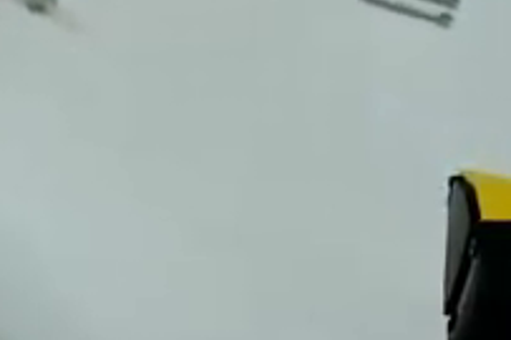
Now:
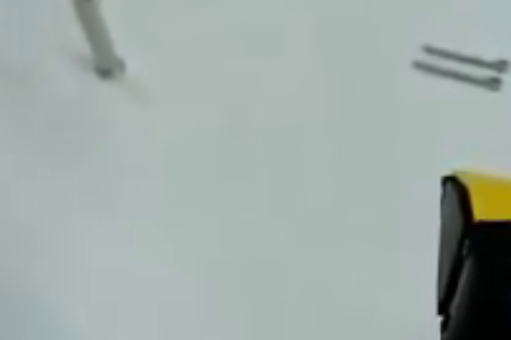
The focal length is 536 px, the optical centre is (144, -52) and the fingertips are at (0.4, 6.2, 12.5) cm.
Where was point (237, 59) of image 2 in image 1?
out of view
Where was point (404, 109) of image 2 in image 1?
[349, 46]
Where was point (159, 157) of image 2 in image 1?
[95, 96]
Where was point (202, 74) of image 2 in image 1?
[138, 7]
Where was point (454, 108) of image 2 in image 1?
[403, 47]
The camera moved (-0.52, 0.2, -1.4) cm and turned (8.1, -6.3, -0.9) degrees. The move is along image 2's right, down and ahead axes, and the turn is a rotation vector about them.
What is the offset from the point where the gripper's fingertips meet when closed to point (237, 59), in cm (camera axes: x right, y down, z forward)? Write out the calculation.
Same point in image 1: out of view, so can't triangulate
Depth ≈ 31.3 cm
Right of the camera ≈ 5.6 cm
Down from the camera ≈ 6.6 cm
Offset = (right, down, depth) − fingertips = (5.6, 6.6, 31.3) − (0.4, 6.2, 12.5) = (5.2, 0.4, 18.8) cm
Between the fingers? no
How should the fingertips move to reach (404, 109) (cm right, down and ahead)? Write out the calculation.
Same point in image 1: (349, 46)
Lens distortion: too large to triangulate
Depth ≈ 23.8 cm
Right of the camera ≈ 13.0 cm
Down from the camera ≈ 8.1 cm
Offset = (right, down, depth) − fingertips = (13.0, 8.1, 23.8) − (0.4, 6.2, 12.5) = (12.6, 1.9, 11.3) cm
Between the fingers? no
